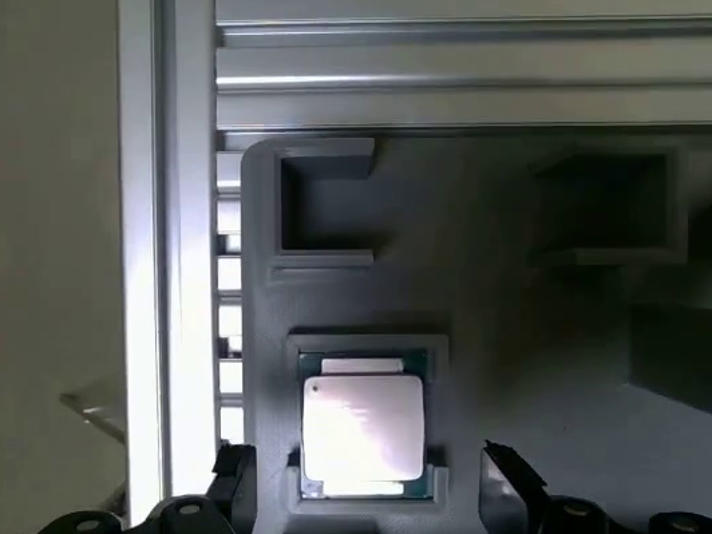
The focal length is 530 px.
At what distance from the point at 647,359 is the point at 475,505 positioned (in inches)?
3.21

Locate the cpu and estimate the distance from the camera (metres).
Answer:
(364, 427), 0.181 metres

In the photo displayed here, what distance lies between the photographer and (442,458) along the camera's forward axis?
197 millimetres

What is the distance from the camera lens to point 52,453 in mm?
1039

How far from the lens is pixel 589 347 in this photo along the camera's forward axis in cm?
19.8

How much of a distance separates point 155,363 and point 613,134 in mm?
196

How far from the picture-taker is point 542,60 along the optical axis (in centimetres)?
20.6

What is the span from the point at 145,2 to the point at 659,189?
19.4cm

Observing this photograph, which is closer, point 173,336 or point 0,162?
point 173,336

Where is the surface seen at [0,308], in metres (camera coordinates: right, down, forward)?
(-0.740, 0.085, 1.046)

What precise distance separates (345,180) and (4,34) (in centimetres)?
121.1

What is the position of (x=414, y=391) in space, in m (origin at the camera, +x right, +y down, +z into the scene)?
(0.020, 0.043, 0.182)

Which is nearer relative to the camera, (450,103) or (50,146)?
(450,103)

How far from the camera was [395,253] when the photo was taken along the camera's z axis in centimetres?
19.7

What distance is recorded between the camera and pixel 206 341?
201mm

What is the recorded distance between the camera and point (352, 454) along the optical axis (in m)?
0.180

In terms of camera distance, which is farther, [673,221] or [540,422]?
[540,422]

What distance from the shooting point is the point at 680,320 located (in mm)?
170
